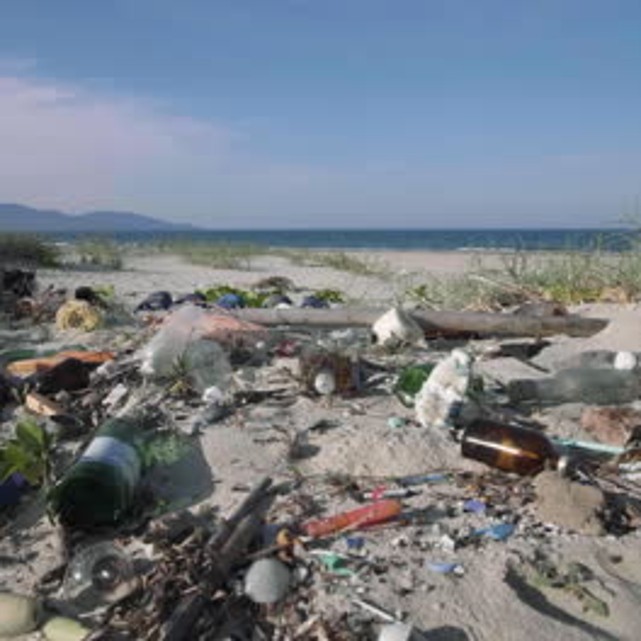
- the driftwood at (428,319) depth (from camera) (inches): 64.5
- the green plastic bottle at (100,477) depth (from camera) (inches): 30.7
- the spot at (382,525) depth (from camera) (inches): 29.6
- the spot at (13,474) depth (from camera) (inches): 33.2
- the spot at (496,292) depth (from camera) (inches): 81.0
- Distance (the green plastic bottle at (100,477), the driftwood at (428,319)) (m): 1.064
